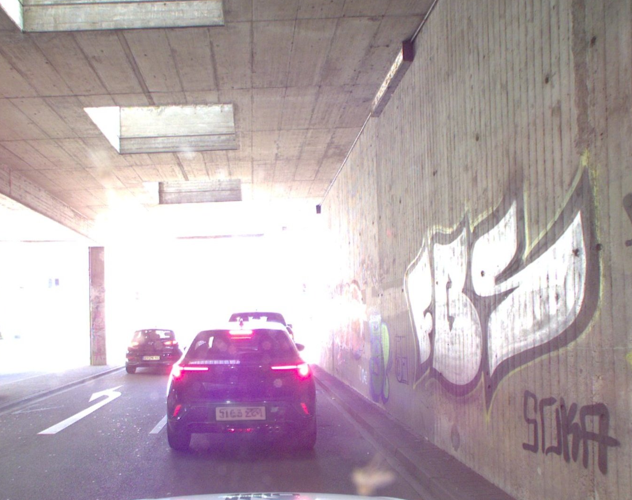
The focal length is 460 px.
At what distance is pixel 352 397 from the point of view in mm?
8412

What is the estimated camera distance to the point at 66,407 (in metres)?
7.43

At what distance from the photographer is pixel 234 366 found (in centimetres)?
489

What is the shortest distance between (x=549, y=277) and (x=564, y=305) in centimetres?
26

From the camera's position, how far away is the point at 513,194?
3.92 m

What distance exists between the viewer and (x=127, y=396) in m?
8.57

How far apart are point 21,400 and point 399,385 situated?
6.88 meters

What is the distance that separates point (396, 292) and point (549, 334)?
11.2 ft

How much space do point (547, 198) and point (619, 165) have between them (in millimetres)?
622

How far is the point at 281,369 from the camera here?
16.7ft

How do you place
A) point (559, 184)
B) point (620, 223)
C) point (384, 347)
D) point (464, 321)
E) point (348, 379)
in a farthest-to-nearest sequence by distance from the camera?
point (348, 379) > point (384, 347) > point (464, 321) > point (559, 184) > point (620, 223)

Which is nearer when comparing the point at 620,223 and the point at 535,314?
the point at 620,223

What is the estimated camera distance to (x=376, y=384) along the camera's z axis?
7.66 meters

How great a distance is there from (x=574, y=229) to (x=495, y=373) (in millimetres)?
1385

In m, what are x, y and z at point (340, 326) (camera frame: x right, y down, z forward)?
(0.51, 1.84, 10.98)

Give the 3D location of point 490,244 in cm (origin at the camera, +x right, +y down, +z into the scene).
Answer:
(146, -1, 422)

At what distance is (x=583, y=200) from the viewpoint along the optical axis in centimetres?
312

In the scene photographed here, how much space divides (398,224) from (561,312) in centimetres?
358

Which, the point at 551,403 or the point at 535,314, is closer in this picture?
the point at 551,403

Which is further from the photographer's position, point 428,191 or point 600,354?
point 428,191

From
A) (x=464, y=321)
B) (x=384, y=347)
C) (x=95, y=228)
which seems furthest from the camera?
(x=95, y=228)

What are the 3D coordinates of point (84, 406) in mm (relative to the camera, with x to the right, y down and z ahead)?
(-4244, 2800, 7583)

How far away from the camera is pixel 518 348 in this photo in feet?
12.3
